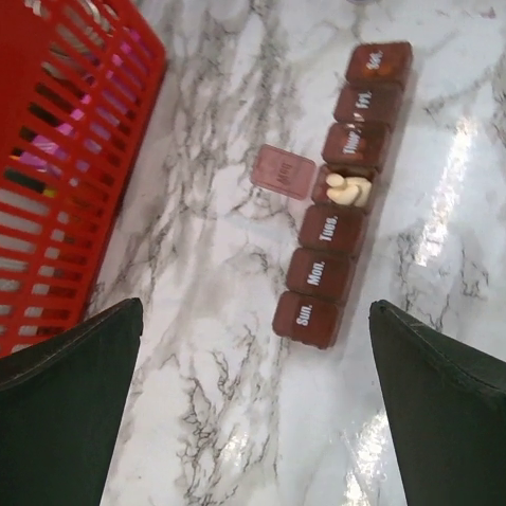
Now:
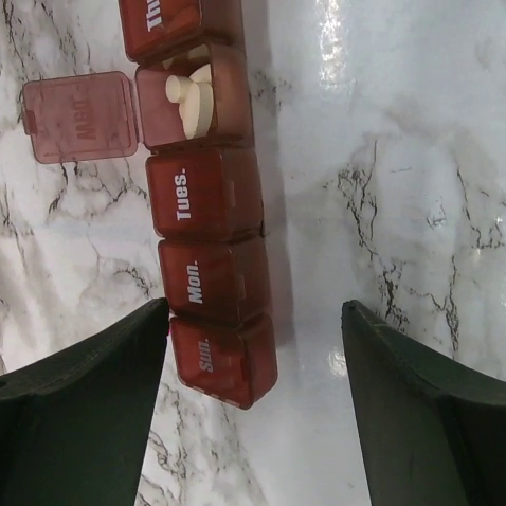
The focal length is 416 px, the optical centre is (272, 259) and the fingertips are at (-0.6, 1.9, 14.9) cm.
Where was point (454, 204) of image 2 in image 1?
[456, 267]
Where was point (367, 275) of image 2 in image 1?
[397, 293]
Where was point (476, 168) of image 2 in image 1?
[473, 251]
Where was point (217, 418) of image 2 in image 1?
[271, 361]
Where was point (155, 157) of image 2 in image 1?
[315, 205]
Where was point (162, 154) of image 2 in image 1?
[321, 205]
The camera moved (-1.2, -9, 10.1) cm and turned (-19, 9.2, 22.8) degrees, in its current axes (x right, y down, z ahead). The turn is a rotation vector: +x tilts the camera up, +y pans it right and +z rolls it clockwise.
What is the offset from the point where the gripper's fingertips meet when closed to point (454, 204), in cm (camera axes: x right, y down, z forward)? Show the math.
Same point in image 1: (456, 267)
Lens distortion: small
Corrected for the turn = (456, 267) rotated by (19, -9.2, -22.8) degrees = (354, 69)
Disparity in y = 69 - 204 = -135 px
Pixels from centre = 69 - 259 = -190 px
Depth = (focal length * move down - pixels from centre * move ahead) / disparity = (416 * (-9) - (-190) * 10.1) / (-135) = (-3744 - (-1919)) / (-135) = -1825 / (-135) = 13.5 cm
Right of the camera = (x - centre x) * depth / focal length = (454 - 272) * 13.5 / 416 = 5.9 cm
Down from the camera = (y - centre y) * depth / focal length = (204 - 259) * 13.5 / 416 = -1.8 cm
Offset = (right, down, depth) - fingertips = (5.9, -1.8, 13.5) - (-0.6, 1.9, 14.9) = (6.5, -3.7, -1.4) cm
Between the fingers? no
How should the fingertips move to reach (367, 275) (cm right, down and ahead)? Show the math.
Same point in image 1: (397, 293)
Lens distortion: small
Corrected for the turn = (397, 293) rotated by (19, -9.2, -22.8) degrees = (308, 118)
Disparity in y = 118 - 275 = -157 px
Pixels from centre = 118 - 259 = -141 px
Depth = (focal length * move down - pixels from centre * move ahead) / disparity = (416 * (-9) - (-141) * 10.1) / (-157) = (-3744 - (-1424.1)) / (-157) = -2319.9 / (-157) = 14.8 cm
Right of the camera = (x - centre x) * depth / focal length = (367 - 272) * 14.8 / 416 = 3.4 cm
Down from the camera = (y - centre y) * depth / focal length = (275 - 259) * 14.8 / 416 = 0.6 cm
Offset = (right, down, depth) - fingertips = (3.4, 0.6, 14.8) - (-0.6, 1.9, 14.9) = (4.0, -1.3, -0.1) cm
Between the fingers? maybe
